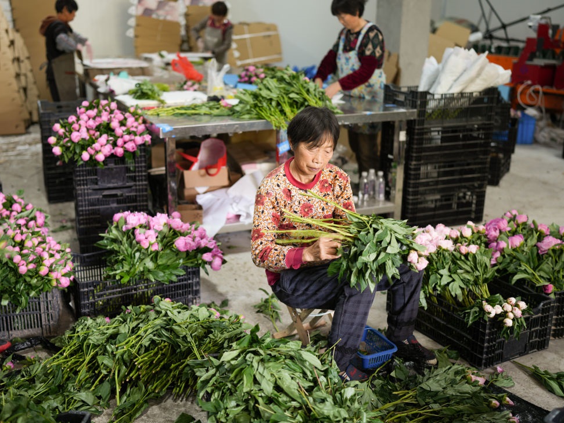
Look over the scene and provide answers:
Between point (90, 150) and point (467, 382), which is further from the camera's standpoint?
point (90, 150)

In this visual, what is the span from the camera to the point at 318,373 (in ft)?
7.47

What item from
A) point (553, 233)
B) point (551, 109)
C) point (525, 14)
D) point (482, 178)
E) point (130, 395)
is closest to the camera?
point (130, 395)

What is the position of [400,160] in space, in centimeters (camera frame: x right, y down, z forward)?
(91, -39, 473)

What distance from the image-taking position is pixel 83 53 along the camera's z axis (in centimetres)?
889

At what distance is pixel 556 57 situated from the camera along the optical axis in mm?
8451

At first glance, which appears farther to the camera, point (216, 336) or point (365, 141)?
point (365, 141)

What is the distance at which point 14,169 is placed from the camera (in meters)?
6.75

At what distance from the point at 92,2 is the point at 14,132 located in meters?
2.41

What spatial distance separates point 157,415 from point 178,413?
9cm

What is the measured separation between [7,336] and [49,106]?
3018 millimetres

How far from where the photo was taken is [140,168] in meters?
4.26

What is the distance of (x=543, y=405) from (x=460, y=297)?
612mm

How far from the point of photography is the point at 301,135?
263 centimetres

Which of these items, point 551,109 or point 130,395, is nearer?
point 130,395

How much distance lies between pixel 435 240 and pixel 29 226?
7.23 feet

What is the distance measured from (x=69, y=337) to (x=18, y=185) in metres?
3.70

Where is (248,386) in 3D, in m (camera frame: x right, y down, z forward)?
(-0.11, 0.60, 2.11)

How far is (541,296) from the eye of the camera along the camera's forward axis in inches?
125

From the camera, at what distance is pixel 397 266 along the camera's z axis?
2.57 m

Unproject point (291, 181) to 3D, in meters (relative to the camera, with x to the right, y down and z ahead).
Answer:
(0.04, -0.13, 2.78)

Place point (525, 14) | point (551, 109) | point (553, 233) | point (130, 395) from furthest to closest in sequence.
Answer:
point (525, 14)
point (551, 109)
point (553, 233)
point (130, 395)

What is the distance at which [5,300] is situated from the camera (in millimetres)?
3029
